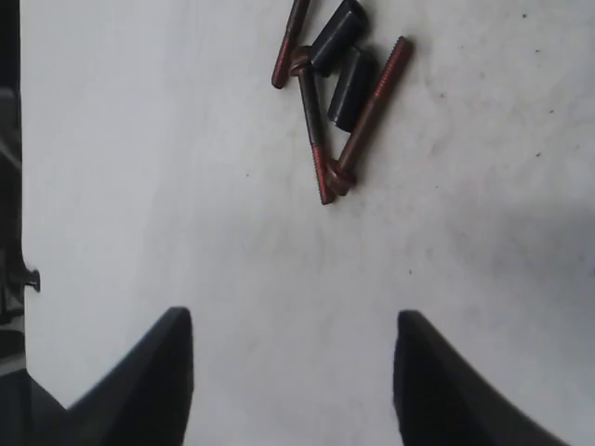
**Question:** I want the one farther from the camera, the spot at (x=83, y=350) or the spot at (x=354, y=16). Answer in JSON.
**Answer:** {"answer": "spot at (x=83, y=350)"}

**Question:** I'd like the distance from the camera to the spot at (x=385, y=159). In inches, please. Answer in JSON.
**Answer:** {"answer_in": 9.1}

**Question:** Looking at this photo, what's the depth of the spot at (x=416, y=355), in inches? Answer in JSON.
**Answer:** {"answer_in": 4.0}

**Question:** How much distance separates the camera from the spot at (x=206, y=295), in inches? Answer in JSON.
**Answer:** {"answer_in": 12.9}

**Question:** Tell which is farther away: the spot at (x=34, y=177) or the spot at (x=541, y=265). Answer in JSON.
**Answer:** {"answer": "spot at (x=34, y=177)"}

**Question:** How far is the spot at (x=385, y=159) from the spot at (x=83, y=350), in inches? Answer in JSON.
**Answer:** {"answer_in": 15.3}

